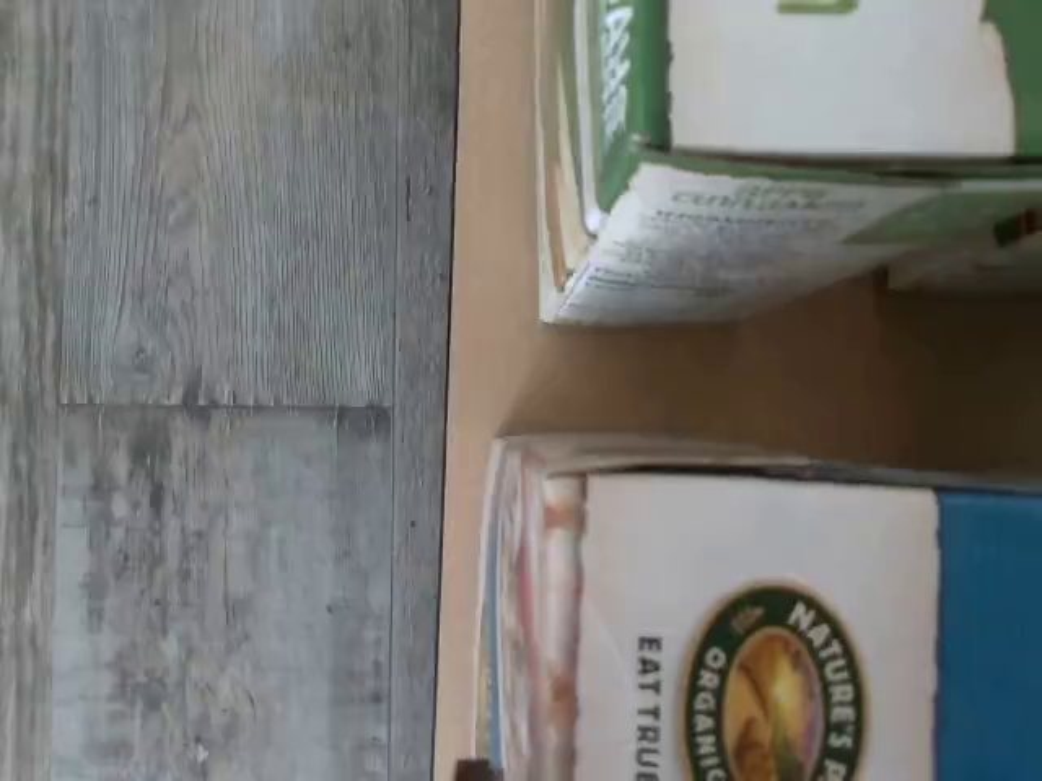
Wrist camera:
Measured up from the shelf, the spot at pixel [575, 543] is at 8 inches.
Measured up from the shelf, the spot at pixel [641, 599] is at 8 inches.
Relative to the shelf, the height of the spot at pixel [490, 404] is 0 inches.
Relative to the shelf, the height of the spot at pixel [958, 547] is 8 inches.
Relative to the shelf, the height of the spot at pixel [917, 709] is 8 inches.
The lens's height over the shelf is 12 inches.
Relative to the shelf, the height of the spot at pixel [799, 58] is 8 inches.
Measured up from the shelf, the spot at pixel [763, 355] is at 0 inches.
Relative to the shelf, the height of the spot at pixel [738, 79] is 8 inches.
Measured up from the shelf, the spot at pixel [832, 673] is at 8 inches.
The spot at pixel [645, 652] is 8 inches above the shelf.
